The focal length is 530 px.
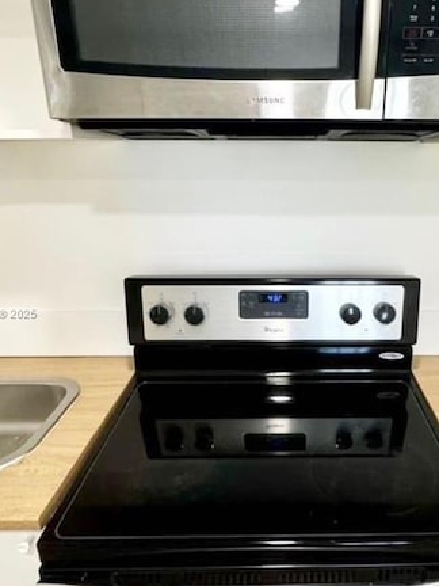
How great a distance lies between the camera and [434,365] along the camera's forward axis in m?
1.35

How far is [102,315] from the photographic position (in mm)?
1468

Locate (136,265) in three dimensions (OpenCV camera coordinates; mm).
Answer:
(-207, -69, 1432)

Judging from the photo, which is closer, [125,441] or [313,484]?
[313,484]

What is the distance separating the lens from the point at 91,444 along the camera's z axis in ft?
3.61

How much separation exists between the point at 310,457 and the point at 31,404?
0.76 metres

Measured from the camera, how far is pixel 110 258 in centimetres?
144

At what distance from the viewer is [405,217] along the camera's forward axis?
1.32 m

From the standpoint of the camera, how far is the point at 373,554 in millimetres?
800

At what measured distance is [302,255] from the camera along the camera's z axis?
1378 millimetres

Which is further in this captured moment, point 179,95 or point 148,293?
point 148,293

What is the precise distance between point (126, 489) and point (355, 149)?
919 millimetres

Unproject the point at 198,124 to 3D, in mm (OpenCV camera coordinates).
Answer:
(-30, -295, 962)

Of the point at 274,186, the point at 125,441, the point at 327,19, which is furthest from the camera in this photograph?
the point at 274,186

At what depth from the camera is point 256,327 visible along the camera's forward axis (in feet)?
4.31

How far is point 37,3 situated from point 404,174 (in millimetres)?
851

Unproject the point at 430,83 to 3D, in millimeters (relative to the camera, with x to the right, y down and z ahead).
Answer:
(355, -350, 863)

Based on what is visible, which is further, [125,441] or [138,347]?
[138,347]

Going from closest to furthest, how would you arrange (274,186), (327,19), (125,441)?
(327,19) < (125,441) < (274,186)

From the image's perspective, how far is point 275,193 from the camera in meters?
1.34

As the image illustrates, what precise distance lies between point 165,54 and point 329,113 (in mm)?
286

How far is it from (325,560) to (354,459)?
24 cm

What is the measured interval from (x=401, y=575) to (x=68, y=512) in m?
0.56
